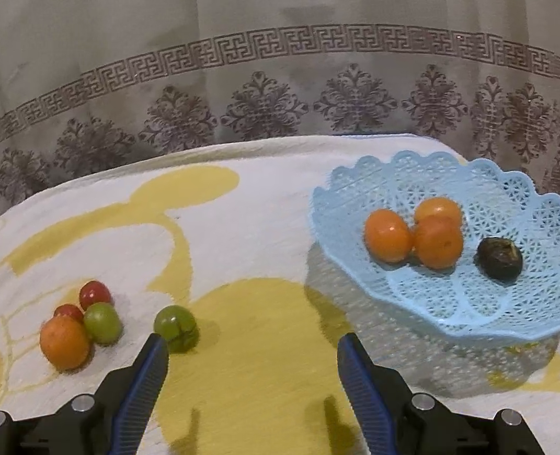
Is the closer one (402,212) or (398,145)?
(402,212)

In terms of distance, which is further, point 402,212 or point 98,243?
point 98,243

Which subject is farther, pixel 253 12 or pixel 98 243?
pixel 253 12

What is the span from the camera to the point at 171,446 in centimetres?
13.7

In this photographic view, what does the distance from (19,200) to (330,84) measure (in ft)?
2.239

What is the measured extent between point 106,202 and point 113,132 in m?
0.184

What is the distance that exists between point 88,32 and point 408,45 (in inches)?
20.98

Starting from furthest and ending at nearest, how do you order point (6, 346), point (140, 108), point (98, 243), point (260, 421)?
point (140, 108) > point (98, 243) > point (6, 346) > point (260, 421)

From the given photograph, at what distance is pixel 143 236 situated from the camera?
1.031 feet

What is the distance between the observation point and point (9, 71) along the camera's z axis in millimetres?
390

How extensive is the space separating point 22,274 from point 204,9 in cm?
45.6

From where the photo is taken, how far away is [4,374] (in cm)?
17.0

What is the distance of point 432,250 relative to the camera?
0.667 feet

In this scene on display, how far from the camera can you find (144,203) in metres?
0.373

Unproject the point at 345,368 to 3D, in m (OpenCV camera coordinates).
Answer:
(0.024, 0.049, 0.105)

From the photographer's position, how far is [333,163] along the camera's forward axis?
38.1cm

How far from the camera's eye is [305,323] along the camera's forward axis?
0.201 metres

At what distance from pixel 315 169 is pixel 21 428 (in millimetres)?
369

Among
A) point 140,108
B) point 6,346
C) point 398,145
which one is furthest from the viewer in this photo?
point 140,108

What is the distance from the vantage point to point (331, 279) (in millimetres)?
231

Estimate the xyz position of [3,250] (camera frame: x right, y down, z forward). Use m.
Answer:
(-0.378, 0.022, 0.321)

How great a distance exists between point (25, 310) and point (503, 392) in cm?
38.9

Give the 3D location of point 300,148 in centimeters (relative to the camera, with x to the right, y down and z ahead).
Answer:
(3.0, -10.9, 43.5)
